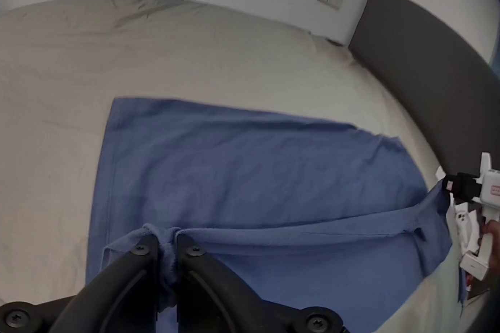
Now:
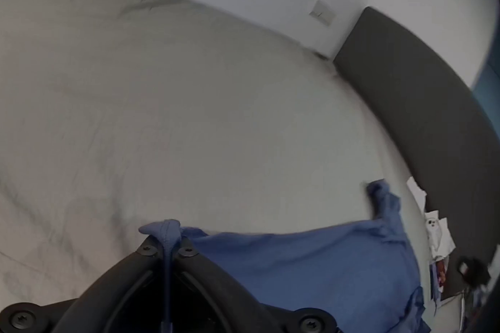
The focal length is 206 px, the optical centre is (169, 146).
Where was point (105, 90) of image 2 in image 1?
[89, 113]
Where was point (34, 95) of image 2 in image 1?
[22, 125]
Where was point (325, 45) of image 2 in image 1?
[337, 31]
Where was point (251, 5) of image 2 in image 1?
out of view
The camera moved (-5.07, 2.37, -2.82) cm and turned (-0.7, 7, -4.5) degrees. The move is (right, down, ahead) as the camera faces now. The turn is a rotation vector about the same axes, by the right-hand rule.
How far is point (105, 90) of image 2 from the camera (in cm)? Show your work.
Same point in image 1: (89, 113)
Lens distortion: too large to triangulate
Depth ≈ 30.0 cm
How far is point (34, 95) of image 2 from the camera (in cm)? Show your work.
Same point in image 1: (22, 125)
Lens distortion: too large to triangulate
Depth ≈ 26.2 cm
